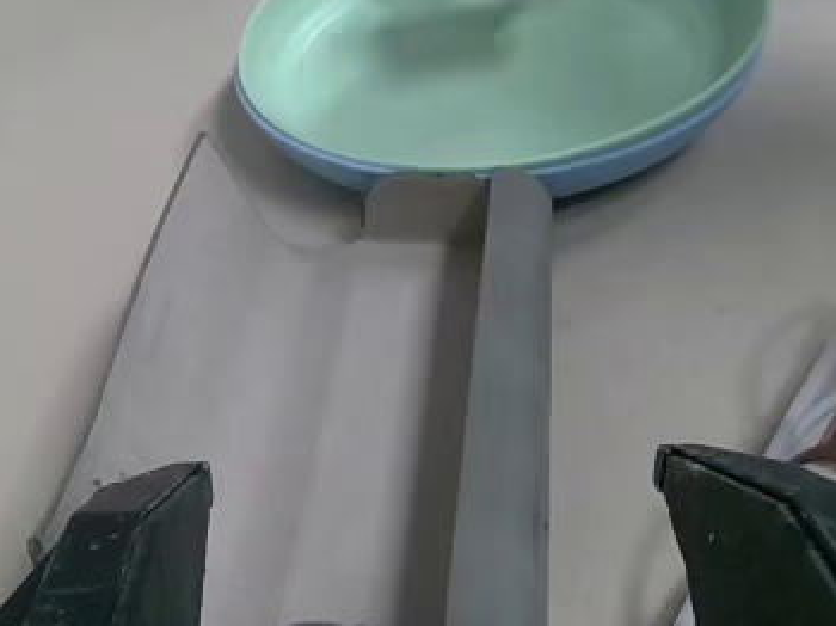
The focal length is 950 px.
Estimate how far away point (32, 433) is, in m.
0.254
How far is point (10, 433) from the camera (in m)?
0.255
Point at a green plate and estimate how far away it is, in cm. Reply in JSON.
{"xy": [371, 65], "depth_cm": 35.1}
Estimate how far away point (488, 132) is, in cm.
31.4
